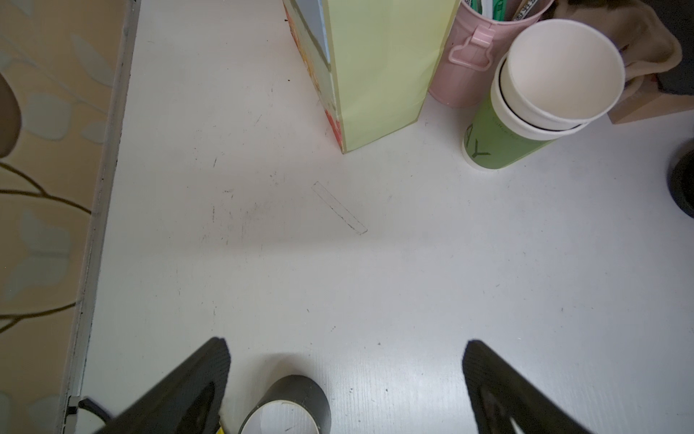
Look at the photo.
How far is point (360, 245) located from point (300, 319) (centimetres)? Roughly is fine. 11
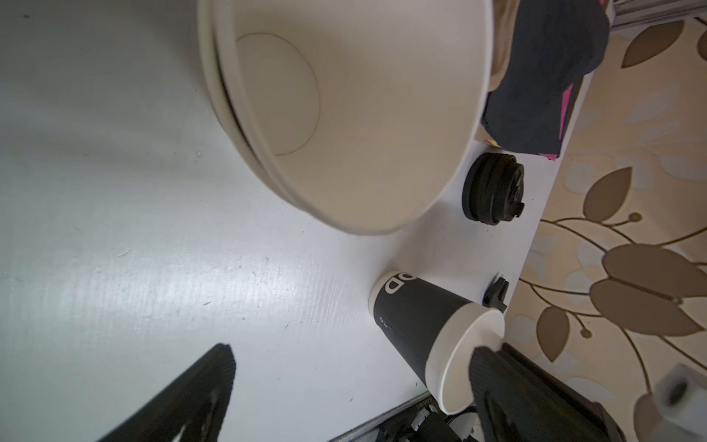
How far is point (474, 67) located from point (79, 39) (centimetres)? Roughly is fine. 17
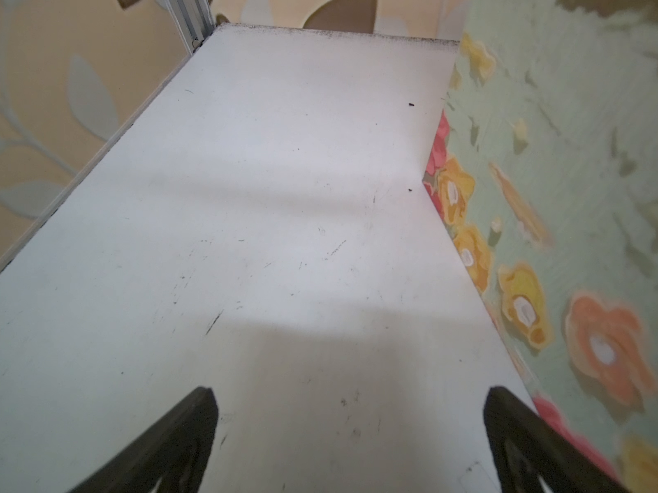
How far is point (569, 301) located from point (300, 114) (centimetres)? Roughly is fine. 24
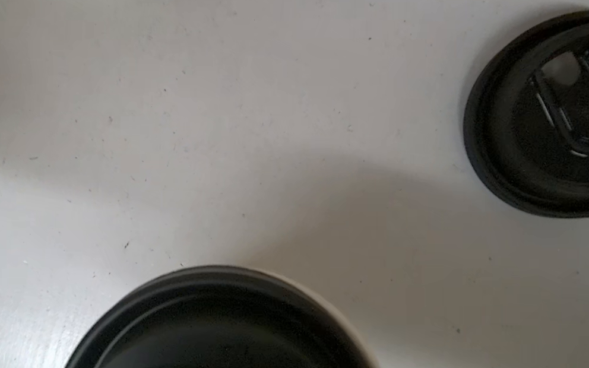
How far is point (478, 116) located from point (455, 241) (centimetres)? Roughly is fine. 6
